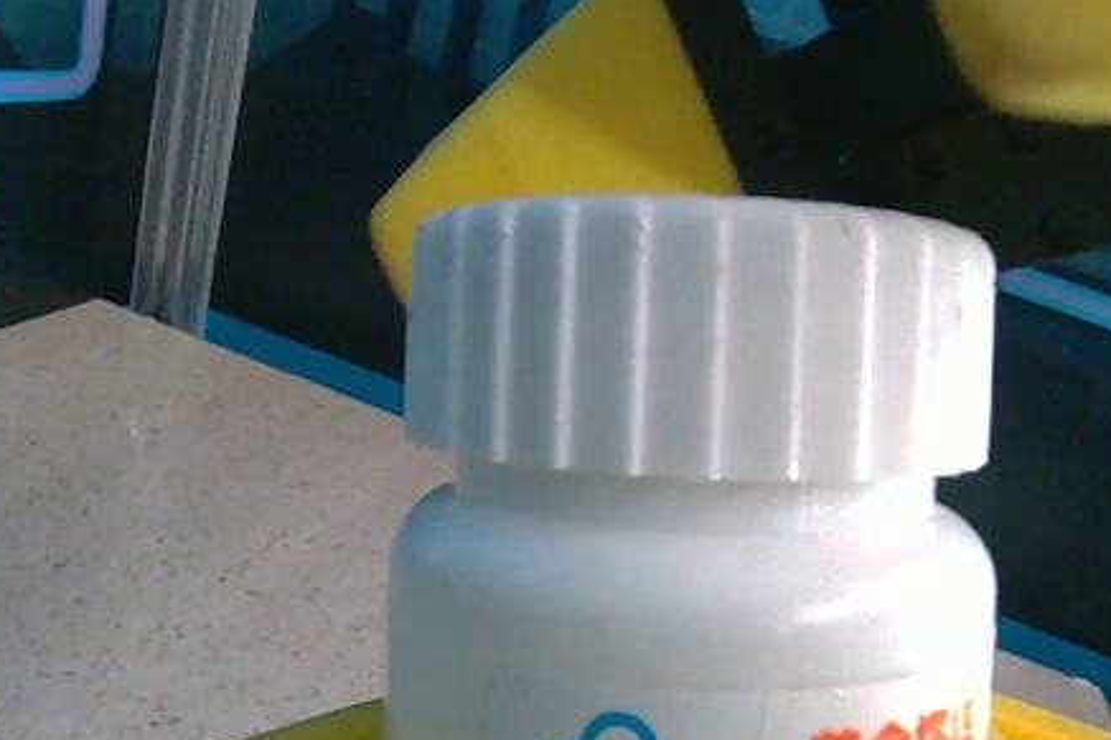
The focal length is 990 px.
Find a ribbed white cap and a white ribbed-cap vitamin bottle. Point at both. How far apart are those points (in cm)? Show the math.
Ribbed white cap: pixel (697, 339), depth ≈ 5.3 cm
White ribbed-cap vitamin bottle: pixel (692, 611), depth ≈ 5.3 cm
Offset across the image ≈ 1.5 cm
Depth offset = 5.3 − 5.3 = 0.0 cm
Straight-line distance = √(offset across the image² + depth offset²) = √(1.5² + 0.0²) = 1.5 cm
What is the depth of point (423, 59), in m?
0.643
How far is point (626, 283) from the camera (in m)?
0.053
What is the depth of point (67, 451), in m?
0.506
